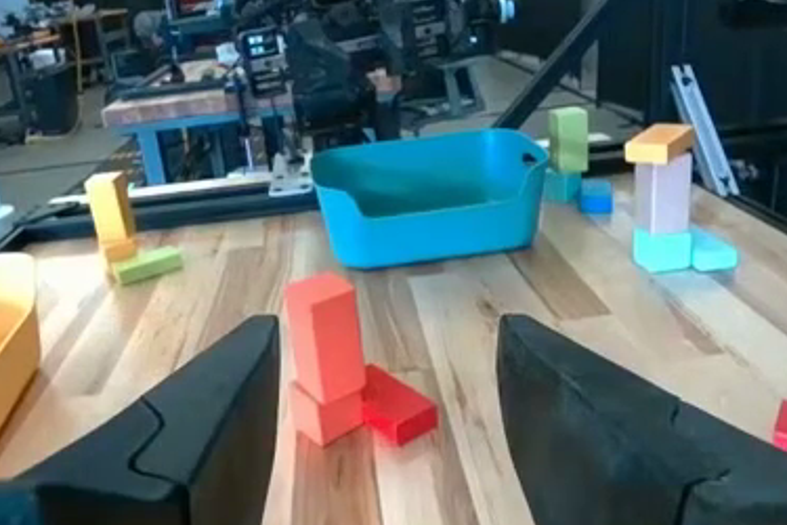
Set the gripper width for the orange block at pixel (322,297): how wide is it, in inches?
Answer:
1.4 inches.
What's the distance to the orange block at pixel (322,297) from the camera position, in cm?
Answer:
35.0 centimetres.
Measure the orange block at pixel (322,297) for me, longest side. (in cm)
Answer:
6.8 centimetres.
